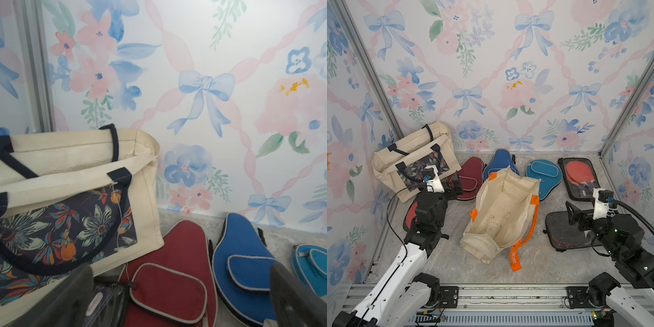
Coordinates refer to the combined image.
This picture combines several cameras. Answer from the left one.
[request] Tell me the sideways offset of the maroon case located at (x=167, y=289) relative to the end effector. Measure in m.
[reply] Left by 0.027 meters.
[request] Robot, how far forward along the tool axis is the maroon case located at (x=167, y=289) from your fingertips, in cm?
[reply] 14.7 centimeters.
